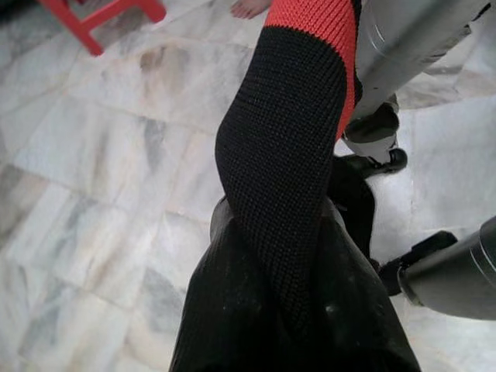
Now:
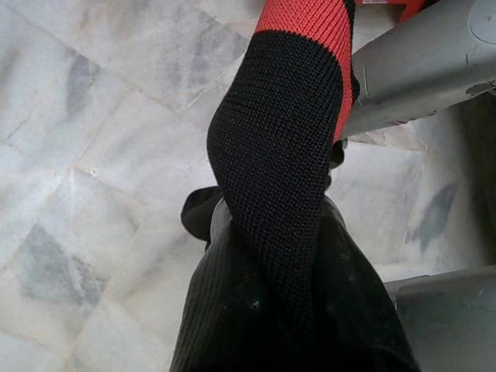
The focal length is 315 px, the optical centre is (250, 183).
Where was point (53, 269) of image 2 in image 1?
[169, 303]
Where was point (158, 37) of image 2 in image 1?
[204, 81]
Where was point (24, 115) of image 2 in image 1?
[121, 180]
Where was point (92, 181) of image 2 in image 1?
[181, 219]
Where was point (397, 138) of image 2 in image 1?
[475, 87]
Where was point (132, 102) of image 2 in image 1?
[197, 142]
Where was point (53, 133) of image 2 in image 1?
[143, 188]
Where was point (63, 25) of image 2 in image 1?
[132, 100]
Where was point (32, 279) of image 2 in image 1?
[154, 314]
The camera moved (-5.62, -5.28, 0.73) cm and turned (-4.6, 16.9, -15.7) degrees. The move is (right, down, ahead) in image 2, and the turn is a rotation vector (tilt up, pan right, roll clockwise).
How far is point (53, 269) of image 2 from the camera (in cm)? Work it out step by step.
In image 1: (169, 303)
Lens distortion: small
Without the rotation = (169, 303) rotated by (4.6, -16.9, 15.7) degrees = (32, 247)
Disparity in y = 247 − 269 = -22 px
Pixels from centre = 247 − 183 = 64 px
Depth = (focal length × move down − pixels from centre × move ahead) ÷ disparity = (315 × (-5.28) − 64 × 0.73) ÷ (-22) = (-1663.2 − 46.72) ÷ (-22) = -1709.92 ÷ (-22) = 77.7 cm
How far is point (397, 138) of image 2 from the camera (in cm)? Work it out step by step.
In image 1: (475, 87)
Lens distortion: small
Without the rotation = (475, 87) rotated by (4.6, -16.9, 15.7) degrees = (377, 121)
Disparity in x = 377 − 397 = -20 px
Pixels from centre = 377 − 250 = 127 px
Depth = (focal length × move right − pixels from centre × move ahead) ÷ disparity = (315 × (-5.62) − 127 × 0.73) ÷ (-20) = (-1770.3 − 92.71) ÷ (-20) = -1863.01 ÷ (-20) = 93.2 cm
